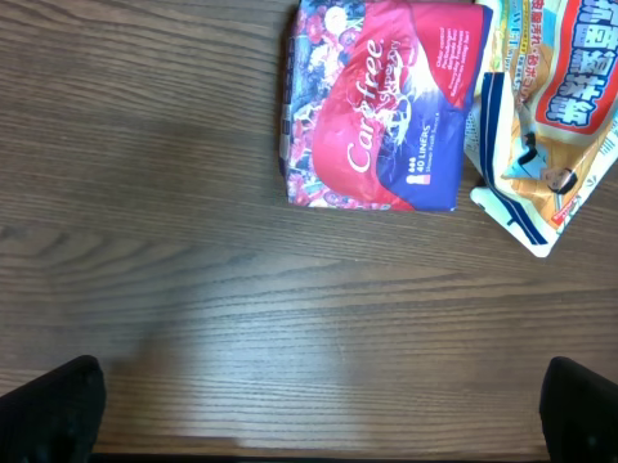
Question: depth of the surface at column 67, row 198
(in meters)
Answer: Around 0.307m

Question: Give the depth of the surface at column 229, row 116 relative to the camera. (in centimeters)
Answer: Around 30.3cm

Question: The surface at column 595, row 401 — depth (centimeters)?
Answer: Around 6.8cm

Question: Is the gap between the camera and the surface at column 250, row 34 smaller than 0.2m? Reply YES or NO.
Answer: NO

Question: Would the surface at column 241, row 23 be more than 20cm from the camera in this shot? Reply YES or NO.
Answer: YES

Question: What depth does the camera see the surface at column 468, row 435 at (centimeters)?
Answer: Around 41.2cm

